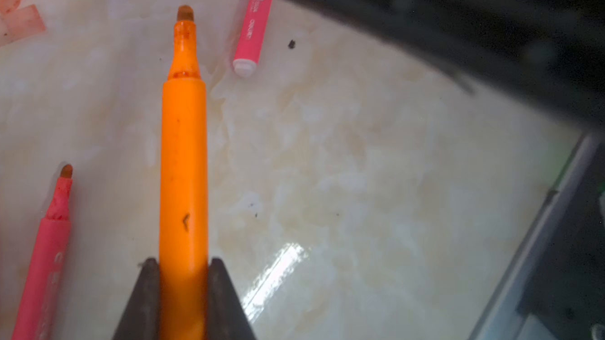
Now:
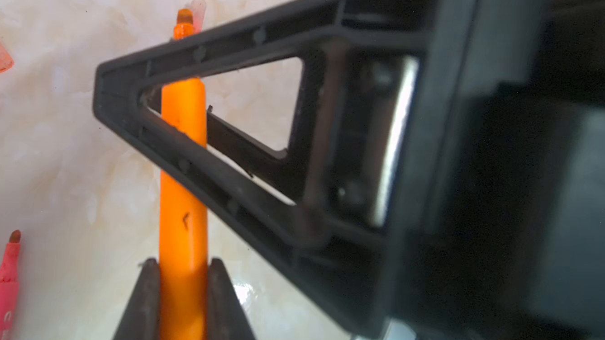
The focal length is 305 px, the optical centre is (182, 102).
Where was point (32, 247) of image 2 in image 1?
[86, 184]
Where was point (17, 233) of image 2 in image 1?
[69, 168]
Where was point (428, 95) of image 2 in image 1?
moved
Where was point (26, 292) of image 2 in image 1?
[79, 233]
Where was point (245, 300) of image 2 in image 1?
[331, 273]
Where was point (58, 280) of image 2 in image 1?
[113, 224]
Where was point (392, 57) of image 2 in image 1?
moved
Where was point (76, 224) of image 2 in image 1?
[133, 165]
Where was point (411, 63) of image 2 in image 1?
moved
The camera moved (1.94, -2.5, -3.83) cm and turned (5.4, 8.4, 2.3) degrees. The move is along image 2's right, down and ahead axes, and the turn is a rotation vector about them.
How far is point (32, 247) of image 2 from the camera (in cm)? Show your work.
Same point in image 1: (86, 184)
Lens distortion: small, but non-square pixels can throw off triangulation
Estimated depth ≈ 19.4 cm
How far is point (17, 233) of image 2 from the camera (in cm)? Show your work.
Same point in image 1: (69, 168)
Lens distortion: small, but non-square pixels can throw off triangulation
Estimated depth ≈ 18.8 cm
